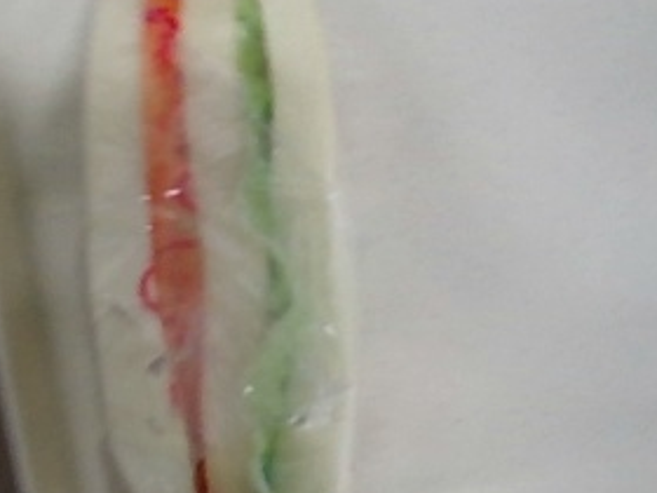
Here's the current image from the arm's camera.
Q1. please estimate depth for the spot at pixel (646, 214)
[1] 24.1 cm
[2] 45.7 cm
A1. 1

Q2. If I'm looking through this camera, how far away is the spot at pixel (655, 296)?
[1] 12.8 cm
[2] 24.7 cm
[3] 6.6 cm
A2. 2

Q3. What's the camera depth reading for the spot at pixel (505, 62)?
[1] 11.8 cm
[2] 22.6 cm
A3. 2

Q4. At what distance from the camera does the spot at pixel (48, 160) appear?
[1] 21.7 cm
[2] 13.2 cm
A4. 1

